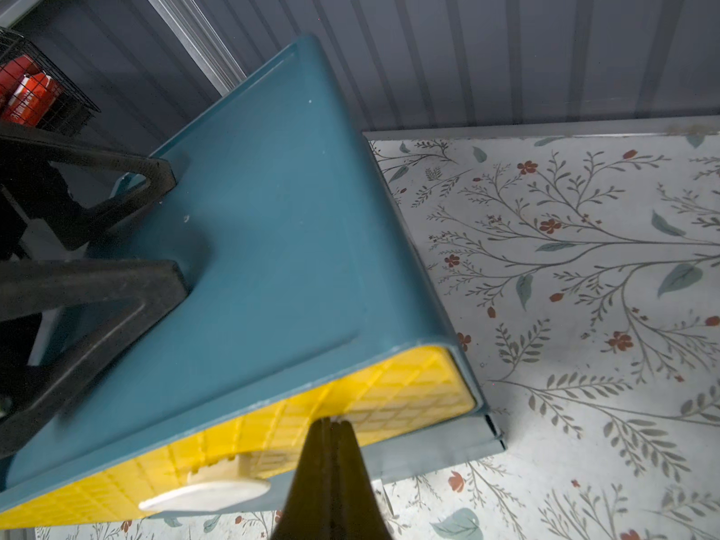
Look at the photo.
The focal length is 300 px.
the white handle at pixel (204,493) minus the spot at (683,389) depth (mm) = -114
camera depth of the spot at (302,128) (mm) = 131
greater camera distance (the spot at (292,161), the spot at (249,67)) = spot at (249,67)
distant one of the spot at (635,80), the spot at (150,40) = spot at (150,40)
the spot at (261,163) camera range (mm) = 133
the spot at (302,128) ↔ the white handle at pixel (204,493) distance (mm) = 135
